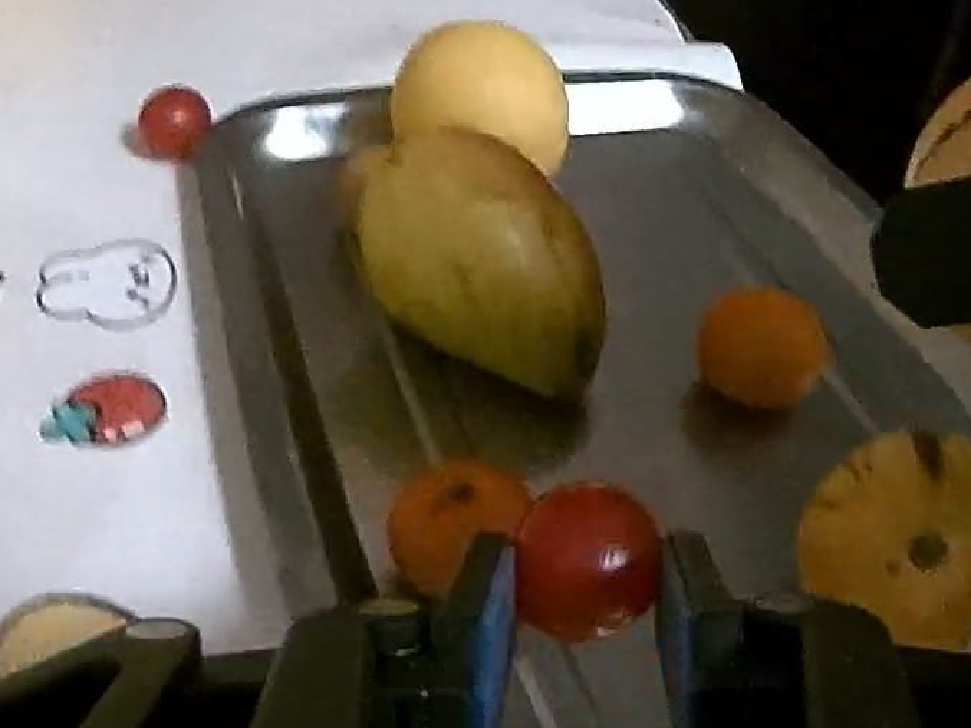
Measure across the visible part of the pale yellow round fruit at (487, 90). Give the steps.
Real size ≈ 5.1 cm
Endpoints: (399, 69), (568, 111)
Apparent size = √((568 - 399)² + (111 - 69)²) = 174 px
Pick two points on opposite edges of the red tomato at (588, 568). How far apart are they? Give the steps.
Real size ≈ 2.5 cm
Endpoints: (588, 481), (588, 641)
Apparent size = 641 - 481 = 160 px
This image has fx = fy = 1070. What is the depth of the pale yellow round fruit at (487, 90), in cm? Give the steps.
Distance from the camera = focal length × real size / apparent size = 1070 × 5.1 / 174 = 31.4 cm
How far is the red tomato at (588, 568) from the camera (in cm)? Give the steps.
Distance from the camera = focal length × real size / apparent size = 1070 × 2.5 / 160 = 16.7 cm
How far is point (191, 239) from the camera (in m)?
0.295
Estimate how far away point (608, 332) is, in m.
0.290
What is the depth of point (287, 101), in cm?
34.6
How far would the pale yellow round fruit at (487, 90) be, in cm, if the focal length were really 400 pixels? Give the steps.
Distance from the camera = focal length × real size / apparent size = 400 × 5.1 / 174 = 11.7 cm
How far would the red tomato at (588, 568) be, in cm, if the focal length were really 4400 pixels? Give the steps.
Distance from the camera = focal length × real size / apparent size = 4400 × 2.5 / 160 = 68.8 cm
